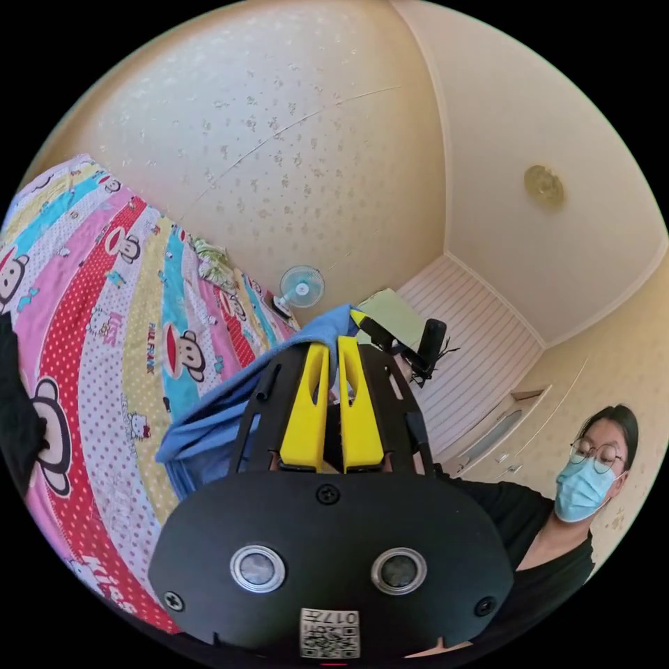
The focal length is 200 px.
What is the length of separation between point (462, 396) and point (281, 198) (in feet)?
8.686

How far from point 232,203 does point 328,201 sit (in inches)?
28.07

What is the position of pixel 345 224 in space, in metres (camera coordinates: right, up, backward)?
(0.081, 1.031, -1.524)

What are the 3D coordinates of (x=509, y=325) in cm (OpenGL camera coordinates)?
(223.7, 22.7, -194.5)

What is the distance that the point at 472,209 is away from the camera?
1.558 meters

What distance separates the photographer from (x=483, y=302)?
84.91 inches

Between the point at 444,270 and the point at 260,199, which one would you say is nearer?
the point at 260,199

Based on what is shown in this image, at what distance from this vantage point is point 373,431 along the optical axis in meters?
0.071

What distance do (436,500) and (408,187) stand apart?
7.114 feet

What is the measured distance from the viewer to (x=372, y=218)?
159.3 centimetres

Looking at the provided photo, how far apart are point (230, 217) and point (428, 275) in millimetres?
2533

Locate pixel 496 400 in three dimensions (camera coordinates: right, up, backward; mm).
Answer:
(1917, -682, -1833)

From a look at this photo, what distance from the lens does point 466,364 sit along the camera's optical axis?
208.9 centimetres

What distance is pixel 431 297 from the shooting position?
8.066 feet

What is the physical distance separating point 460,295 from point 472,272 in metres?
0.432

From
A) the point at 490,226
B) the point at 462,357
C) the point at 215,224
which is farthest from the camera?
the point at 462,357

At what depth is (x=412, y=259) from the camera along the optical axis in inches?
90.86

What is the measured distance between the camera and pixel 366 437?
0.226 ft

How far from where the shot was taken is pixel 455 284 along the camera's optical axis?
7.772 ft

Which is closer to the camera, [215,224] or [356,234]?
[215,224]

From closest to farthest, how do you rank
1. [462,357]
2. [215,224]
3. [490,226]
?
1. [215,224]
2. [490,226]
3. [462,357]

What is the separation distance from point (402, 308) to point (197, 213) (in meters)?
2.272
